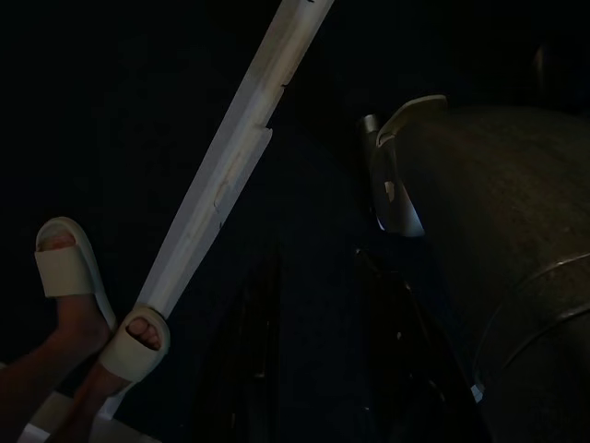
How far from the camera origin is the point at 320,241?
589 mm

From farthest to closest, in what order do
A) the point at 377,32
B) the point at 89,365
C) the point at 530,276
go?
1. the point at 89,365
2. the point at 377,32
3. the point at 530,276

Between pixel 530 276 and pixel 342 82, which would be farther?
pixel 342 82

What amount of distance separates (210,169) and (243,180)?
5.5cm

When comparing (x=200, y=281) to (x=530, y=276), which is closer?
(x=530, y=276)

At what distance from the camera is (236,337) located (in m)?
0.07

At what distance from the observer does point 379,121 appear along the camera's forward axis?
532 mm

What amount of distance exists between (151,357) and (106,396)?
0.399 feet

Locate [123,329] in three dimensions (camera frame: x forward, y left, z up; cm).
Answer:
(66.6, 31.3, -19.7)

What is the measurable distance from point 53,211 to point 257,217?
0.36 meters

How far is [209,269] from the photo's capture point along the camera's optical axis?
2.053ft

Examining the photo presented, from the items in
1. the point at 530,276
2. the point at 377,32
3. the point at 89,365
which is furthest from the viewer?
the point at 89,365

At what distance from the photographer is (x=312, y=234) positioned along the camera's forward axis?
0.59m

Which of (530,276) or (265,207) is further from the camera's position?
(265,207)

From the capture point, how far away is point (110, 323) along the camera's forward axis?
0.67 metres

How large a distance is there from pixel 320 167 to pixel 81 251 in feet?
1.40

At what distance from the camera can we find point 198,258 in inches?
24.46

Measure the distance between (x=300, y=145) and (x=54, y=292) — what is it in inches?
18.68

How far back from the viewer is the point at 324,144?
0.56 meters

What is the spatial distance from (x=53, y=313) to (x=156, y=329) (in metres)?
0.20

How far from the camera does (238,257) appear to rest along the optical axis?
61.2 centimetres

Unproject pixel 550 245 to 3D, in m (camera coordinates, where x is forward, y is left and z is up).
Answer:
(0.088, -0.059, -0.006)

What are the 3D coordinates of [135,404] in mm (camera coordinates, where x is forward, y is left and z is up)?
(731, 319, -363)
